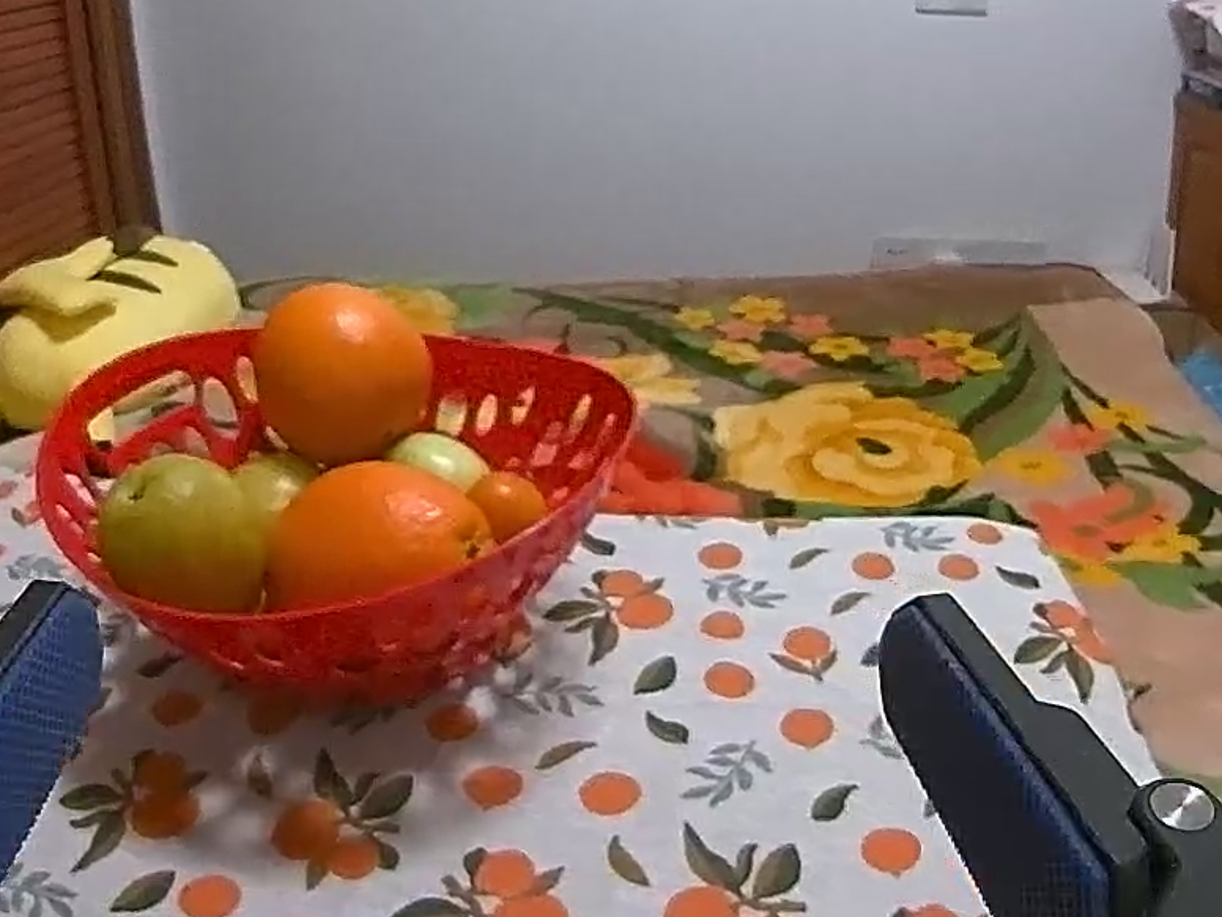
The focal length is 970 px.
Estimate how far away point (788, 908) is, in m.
0.257
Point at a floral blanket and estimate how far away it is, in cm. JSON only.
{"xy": [1019, 399], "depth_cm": 110.6}
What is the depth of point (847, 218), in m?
2.176
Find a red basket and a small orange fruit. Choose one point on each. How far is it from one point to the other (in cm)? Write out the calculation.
Red basket: at (556, 419), depth ≈ 44.0 cm
Small orange fruit: at (337, 356), depth ≈ 43.0 cm
Offset in the image plane ≈ 10.2 cm
Depth offset = 44.0 - 43.0 = 1.0 cm
Total distance = √(offset in the image plane² + depth offset²) = √(10.2² + 1.0²) = 10.2 cm
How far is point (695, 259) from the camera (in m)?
2.293
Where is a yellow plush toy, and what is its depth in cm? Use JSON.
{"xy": [109, 300], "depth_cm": 112.4}
